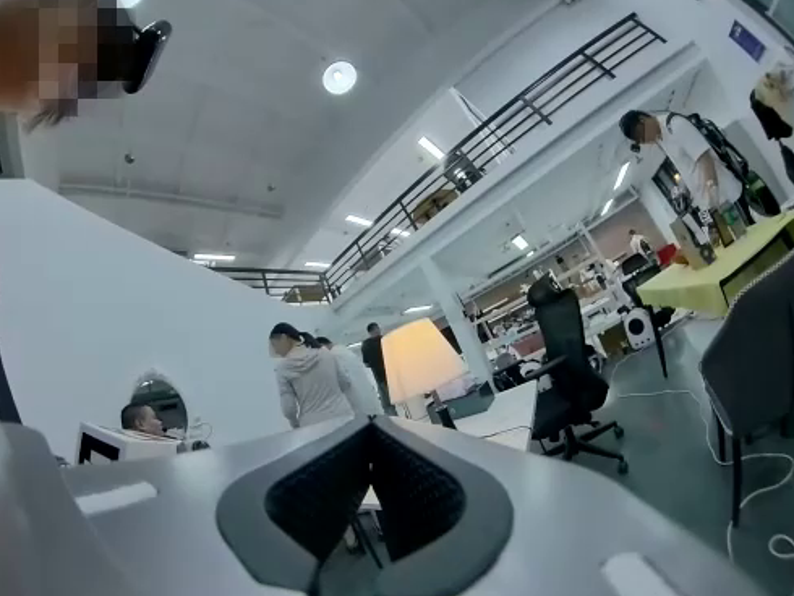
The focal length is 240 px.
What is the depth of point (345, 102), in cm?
415.0
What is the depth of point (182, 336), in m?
1.766
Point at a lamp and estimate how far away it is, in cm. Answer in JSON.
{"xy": [422, 361], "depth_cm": 53.4}
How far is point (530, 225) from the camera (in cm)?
441.6
